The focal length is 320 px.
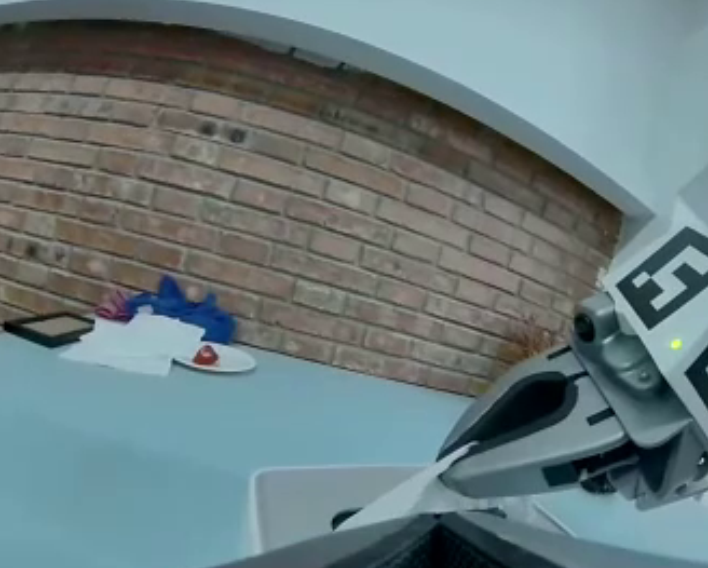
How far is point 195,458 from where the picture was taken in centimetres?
26.6

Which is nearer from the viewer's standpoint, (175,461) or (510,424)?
(510,424)

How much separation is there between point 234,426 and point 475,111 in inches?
30.93

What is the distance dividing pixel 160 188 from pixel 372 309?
0.552 metres

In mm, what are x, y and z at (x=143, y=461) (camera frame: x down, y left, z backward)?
(139, 188, -240)

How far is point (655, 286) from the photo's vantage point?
0.112 metres

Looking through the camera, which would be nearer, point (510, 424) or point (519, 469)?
point (519, 469)

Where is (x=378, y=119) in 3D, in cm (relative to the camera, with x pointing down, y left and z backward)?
(-39.0, -4.7, -76.5)

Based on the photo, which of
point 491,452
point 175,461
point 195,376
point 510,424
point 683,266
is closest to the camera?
point 683,266

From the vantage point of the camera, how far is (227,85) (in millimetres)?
735

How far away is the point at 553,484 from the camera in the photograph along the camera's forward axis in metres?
0.122

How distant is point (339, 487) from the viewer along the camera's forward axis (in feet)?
0.629

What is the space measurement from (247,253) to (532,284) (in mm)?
714

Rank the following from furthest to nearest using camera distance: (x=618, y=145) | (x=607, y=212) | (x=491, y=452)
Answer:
(x=607, y=212) > (x=618, y=145) > (x=491, y=452)

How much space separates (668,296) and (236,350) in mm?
647

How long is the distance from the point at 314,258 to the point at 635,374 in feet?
2.246

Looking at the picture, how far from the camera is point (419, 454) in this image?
15.01 inches

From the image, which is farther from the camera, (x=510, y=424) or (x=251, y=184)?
(x=251, y=184)

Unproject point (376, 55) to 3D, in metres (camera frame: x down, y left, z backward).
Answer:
(-0.486, -0.027, -0.654)

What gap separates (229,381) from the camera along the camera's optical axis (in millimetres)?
486

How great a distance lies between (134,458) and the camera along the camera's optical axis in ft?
0.783

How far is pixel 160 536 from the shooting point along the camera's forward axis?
0.542 ft

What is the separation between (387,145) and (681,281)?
74.4cm
